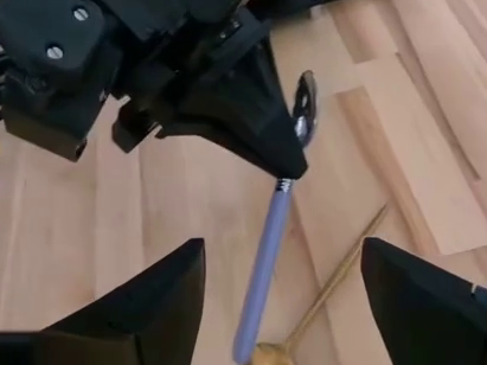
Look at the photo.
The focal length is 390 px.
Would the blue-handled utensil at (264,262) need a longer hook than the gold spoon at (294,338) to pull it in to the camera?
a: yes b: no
b

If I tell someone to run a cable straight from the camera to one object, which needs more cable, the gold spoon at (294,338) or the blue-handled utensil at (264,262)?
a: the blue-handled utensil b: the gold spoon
b

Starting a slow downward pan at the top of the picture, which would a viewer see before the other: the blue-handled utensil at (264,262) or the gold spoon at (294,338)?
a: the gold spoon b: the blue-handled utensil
b

